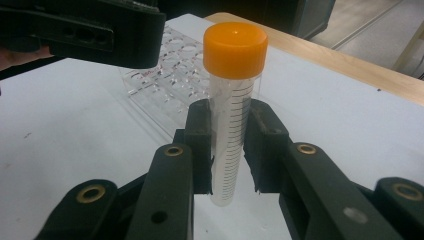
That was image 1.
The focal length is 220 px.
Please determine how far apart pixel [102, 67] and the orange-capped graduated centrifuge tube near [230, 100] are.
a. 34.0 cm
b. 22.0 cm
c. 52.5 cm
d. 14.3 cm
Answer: a
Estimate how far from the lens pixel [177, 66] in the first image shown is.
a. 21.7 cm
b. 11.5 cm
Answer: a
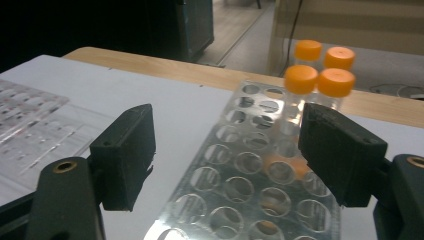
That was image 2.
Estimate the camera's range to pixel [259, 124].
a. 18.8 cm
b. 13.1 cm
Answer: a
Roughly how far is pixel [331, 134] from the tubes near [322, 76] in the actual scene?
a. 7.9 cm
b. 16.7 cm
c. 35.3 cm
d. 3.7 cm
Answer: a
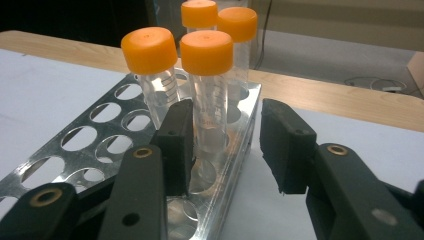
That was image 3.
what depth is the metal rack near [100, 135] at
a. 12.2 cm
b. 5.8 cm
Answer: a
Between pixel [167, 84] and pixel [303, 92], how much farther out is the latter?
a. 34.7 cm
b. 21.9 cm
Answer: b
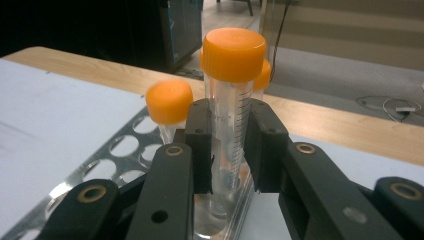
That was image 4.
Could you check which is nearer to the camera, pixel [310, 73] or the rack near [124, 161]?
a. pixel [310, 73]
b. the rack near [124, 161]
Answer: b
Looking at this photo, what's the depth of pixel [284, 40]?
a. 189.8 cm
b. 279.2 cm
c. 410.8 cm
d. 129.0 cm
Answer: d
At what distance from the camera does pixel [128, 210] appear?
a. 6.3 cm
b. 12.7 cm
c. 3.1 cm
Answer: a
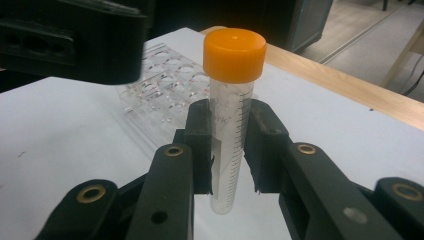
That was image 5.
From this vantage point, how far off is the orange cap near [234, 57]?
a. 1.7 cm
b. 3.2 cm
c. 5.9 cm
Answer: c
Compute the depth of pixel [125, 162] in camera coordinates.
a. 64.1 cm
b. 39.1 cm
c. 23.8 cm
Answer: c
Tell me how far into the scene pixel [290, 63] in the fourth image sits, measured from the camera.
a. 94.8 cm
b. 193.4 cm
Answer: b
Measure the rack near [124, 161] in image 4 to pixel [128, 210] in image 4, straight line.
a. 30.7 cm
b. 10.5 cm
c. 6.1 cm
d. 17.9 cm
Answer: d
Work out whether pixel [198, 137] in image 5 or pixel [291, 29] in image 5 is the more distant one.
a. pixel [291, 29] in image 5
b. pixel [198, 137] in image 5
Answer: a
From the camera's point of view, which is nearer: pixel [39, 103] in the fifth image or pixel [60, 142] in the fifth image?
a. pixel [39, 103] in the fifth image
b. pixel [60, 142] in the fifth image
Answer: b
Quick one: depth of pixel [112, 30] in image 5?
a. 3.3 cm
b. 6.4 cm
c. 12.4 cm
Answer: b
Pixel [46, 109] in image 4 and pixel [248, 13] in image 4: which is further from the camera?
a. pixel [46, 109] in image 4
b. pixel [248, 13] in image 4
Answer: b
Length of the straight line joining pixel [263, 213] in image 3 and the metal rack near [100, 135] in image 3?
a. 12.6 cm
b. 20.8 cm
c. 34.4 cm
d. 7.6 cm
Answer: a
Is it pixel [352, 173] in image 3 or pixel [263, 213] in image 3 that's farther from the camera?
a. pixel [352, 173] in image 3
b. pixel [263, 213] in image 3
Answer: b
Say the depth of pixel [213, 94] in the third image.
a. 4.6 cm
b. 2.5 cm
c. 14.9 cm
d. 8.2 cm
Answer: d
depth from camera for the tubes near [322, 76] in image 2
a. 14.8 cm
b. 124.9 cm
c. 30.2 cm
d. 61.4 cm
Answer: a
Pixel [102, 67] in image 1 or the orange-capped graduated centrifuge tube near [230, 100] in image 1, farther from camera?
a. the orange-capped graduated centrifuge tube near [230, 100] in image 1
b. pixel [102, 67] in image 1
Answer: b
